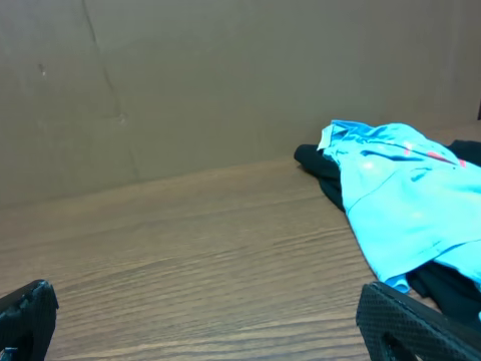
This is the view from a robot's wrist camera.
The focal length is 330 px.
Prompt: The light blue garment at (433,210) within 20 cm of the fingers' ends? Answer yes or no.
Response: no

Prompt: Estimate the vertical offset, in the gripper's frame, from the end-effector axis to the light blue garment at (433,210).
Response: 9.6 cm down

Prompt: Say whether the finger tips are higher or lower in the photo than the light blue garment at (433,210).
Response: lower

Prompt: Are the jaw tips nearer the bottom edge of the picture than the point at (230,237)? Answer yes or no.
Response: yes

